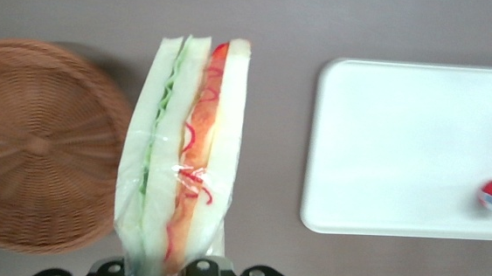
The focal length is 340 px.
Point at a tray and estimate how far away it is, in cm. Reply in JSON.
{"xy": [395, 146], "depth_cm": 49.0}
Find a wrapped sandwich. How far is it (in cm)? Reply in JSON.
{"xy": [182, 172], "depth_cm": 13.8}
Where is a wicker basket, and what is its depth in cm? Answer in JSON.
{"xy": [21, 146], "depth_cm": 48.0}
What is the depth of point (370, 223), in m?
0.514
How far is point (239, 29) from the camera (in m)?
0.459
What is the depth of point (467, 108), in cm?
48.1
